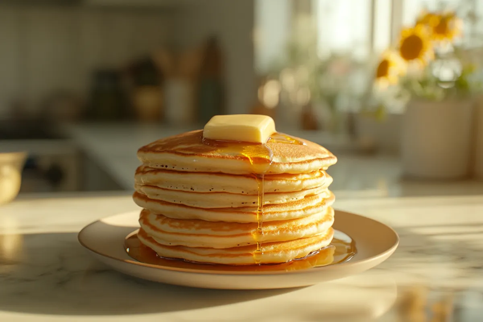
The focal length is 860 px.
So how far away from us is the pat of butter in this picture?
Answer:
Relative to the camera, the pat of butter sits at a depth of 60.0 centimetres.
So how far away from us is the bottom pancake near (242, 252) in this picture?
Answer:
Relative to the camera, the bottom pancake near (242, 252) sits at a depth of 58.4 centimetres.
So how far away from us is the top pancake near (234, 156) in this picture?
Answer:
Relative to the camera, the top pancake near (234, 156) sits at a depth of 58.1 centimetres.
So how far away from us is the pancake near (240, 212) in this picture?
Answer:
Relative to the camera, the pancake near (240, 212) sits at a depth of 58.3 centimetres.
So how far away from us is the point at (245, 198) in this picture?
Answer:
Relative to the camera, the point at (245, 198) sits at a depth of 58.3 centimetres.
